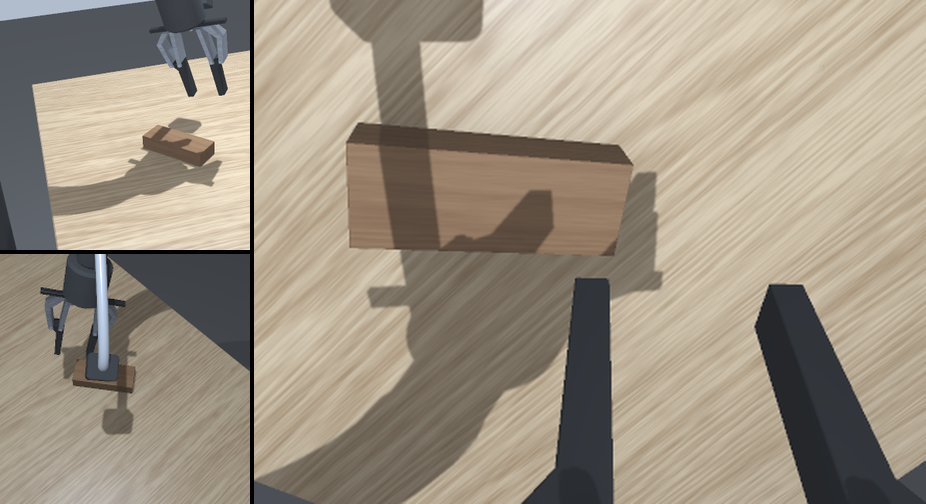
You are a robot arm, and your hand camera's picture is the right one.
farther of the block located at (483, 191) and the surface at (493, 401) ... the surface at (493, 401)
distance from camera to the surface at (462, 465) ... 0.344 m
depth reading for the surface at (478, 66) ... 0.211 m
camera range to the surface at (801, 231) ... 0.299 m
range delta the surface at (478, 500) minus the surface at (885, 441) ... -0.071 m
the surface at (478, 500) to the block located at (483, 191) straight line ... 0.246 m
